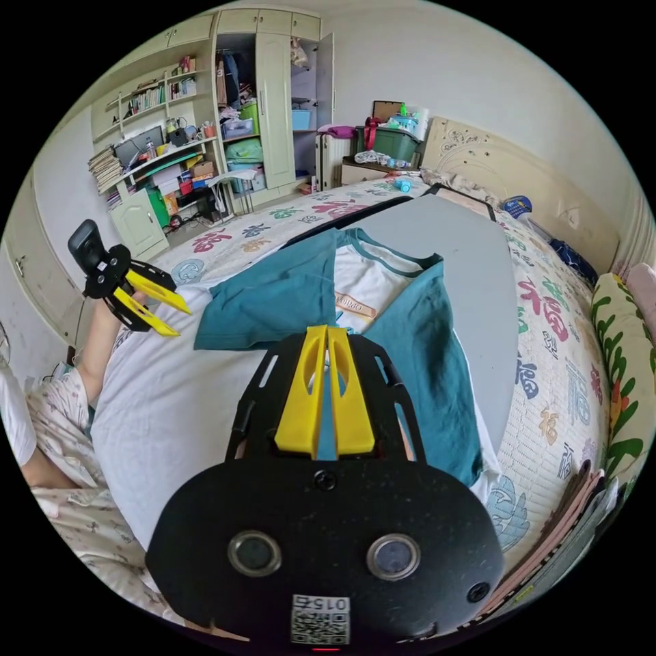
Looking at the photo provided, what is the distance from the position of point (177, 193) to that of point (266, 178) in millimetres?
1203

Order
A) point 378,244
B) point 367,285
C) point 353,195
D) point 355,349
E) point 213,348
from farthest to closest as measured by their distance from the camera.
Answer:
point 353,195 → point 378,244 → point 367,285 → point 213,348 → point 355,349

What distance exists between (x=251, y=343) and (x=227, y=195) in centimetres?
249.7

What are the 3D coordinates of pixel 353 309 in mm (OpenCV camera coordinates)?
(46, -41, 319)

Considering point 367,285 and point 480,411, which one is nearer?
point 480,411

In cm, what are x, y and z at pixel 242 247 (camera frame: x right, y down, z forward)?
(-23.6, -24.3, 48.4)

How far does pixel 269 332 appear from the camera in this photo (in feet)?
0.957

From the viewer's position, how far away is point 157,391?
0.228 meters

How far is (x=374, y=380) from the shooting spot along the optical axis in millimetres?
82

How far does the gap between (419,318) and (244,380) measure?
28.6cm

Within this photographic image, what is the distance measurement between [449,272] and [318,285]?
12.51 inches

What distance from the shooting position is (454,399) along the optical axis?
214 millimetres

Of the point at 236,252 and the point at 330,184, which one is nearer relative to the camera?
the point at 236,252

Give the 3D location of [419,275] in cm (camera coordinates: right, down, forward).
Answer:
(17.7, -11.0, 33.2)

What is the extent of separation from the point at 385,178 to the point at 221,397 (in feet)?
5.837

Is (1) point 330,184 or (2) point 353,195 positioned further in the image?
(1) point 330,184

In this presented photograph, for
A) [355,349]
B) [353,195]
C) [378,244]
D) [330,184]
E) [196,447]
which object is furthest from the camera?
[330,184]

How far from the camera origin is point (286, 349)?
9.9cm

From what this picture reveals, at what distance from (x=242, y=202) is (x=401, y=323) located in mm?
2659

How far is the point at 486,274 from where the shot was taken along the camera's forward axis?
16.21 inches

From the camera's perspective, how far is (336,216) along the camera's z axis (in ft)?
2.039

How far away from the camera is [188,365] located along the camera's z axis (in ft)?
0.845

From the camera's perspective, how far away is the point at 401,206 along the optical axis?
0.697 meters
